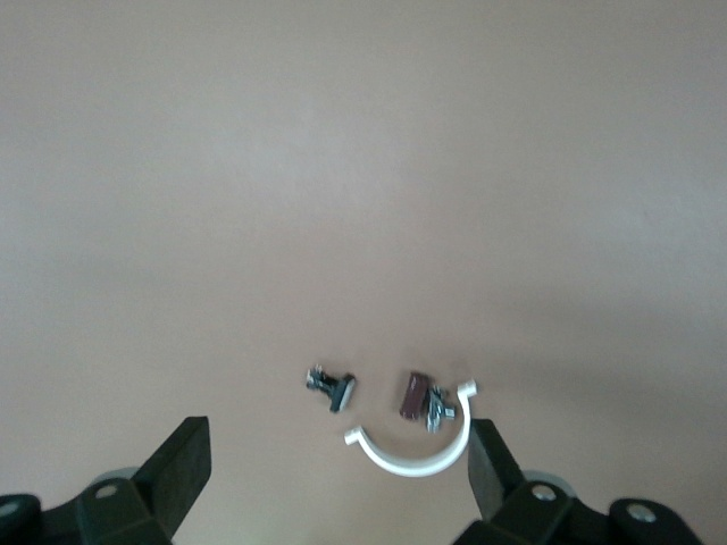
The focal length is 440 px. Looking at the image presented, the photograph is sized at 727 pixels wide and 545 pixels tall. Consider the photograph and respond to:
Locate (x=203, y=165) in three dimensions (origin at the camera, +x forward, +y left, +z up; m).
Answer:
(0.619, 0.230, 0.158)

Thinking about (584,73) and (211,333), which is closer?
(584,73)

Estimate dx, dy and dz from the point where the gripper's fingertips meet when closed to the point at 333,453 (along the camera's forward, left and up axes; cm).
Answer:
(48.4, 3.9, -19.8)

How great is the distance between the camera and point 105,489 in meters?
0.103

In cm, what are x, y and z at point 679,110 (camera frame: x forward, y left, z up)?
(52.7, -37.8, 20.2)

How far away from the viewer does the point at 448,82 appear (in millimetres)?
560

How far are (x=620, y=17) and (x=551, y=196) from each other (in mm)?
223

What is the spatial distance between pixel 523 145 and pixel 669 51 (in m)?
0.196

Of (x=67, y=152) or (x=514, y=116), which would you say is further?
(x=67, y=152)

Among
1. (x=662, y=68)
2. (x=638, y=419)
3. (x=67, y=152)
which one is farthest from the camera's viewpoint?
(x=67, y=152)

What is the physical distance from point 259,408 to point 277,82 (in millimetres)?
465

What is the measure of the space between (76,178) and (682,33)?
0.827 metres

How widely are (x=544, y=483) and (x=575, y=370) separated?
53.4cm

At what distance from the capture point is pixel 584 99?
0.540 m

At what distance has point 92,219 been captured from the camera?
654 mm

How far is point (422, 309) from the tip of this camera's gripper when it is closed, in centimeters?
44.7

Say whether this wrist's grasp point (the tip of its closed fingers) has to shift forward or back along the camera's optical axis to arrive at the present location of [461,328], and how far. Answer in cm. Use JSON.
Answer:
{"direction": "forward", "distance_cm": 43.4}

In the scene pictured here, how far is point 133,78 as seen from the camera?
617 mm

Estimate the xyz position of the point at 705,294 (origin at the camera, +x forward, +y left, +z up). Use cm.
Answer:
(55.0, -42.7, -2.2)

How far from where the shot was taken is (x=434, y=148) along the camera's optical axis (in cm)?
57.3

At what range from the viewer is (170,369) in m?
0.669

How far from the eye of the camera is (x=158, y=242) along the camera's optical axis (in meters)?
0.644

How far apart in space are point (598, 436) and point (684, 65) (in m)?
0.479

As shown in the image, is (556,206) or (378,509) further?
(378,509)

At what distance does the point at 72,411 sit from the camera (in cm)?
70.3

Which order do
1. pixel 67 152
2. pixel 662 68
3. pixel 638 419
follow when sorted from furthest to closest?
pixel 67 152
pixel 638 419
pixel 662 68

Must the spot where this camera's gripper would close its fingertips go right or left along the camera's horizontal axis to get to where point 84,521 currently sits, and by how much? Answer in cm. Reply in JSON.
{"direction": "left", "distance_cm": 5.1}
